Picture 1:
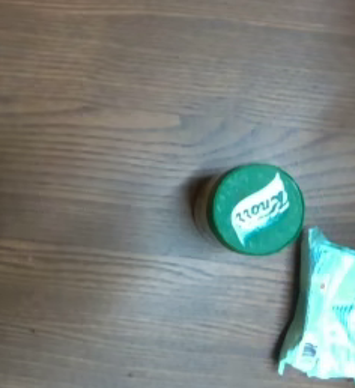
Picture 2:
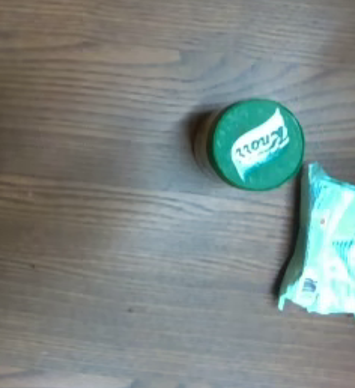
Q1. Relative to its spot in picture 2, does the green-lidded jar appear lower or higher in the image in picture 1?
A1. lower

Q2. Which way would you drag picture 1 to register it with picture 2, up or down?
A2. up

